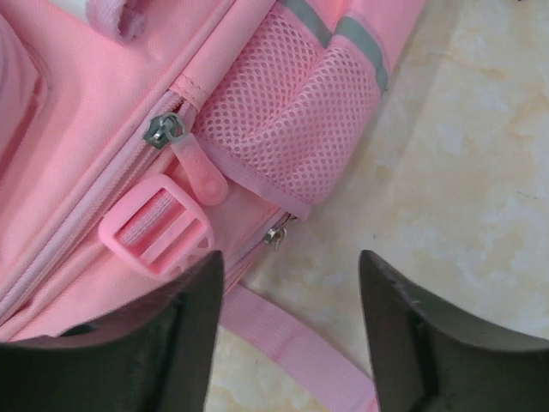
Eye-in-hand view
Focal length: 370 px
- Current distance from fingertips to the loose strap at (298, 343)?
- 8.2 centimetres
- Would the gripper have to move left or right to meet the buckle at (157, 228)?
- left
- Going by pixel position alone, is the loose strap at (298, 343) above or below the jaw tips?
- below
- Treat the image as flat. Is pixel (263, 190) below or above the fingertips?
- above
